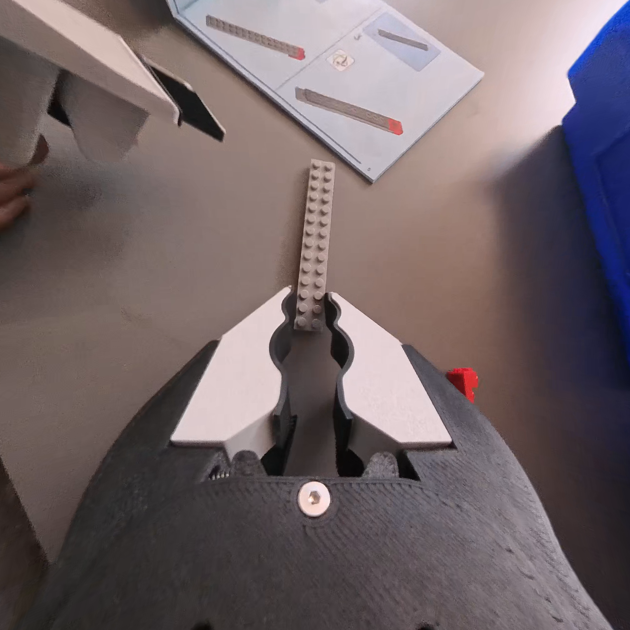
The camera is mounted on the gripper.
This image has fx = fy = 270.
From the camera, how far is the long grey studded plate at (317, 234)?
Approximately 16.3 centimeters
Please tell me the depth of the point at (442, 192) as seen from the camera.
Approximately 17.7 centimeters
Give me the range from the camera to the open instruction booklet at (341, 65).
Approximately 19.5 centimeters
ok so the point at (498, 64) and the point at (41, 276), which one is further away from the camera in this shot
The point at (498, 64)
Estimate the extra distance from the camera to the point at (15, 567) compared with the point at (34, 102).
Approximately 3.1 centimeters
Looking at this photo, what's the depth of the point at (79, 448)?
Approximately 13.9 centimeters
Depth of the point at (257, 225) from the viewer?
Approximately 16.8 centimeters
